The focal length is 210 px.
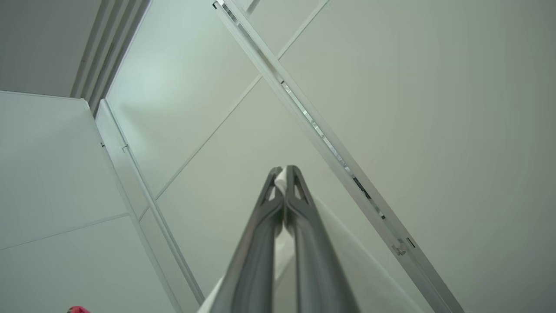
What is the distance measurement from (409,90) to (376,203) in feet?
1.153

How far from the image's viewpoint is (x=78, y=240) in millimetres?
857

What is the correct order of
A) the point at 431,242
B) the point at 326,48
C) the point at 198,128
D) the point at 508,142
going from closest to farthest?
the point at 508,142 < the point at 431,242 < the point at 326,48 < the point at 198,128

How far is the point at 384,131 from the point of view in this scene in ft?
2.116

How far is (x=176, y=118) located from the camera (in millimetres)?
1078

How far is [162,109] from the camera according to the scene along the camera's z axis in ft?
3.707

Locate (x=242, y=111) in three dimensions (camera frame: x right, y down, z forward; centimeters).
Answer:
(-14.4, -18.6, 89.3)

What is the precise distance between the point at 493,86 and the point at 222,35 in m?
0.929

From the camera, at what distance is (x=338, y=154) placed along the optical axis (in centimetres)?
72.1

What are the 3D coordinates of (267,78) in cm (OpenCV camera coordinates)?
(-3.7, -29.5, 81.5)

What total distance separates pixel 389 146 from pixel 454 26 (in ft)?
1.154

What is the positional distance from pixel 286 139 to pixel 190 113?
0.525 meters

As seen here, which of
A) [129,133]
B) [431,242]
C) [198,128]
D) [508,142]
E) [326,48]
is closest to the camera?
[508,142]

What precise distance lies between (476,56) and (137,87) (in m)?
1.481

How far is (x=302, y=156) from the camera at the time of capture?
0.778 meters

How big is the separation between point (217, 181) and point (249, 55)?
1.837ft

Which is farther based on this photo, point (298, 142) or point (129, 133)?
point (129, 133)

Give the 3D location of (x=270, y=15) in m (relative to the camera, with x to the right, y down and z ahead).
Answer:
(-0.025, -0.529, 0.798)

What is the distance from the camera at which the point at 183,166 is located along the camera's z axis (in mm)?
1080

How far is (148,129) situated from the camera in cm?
119.9

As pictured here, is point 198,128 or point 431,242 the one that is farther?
point 198,128

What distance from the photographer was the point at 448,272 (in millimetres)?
585

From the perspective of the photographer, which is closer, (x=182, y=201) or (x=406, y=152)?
(x=406, y=152)
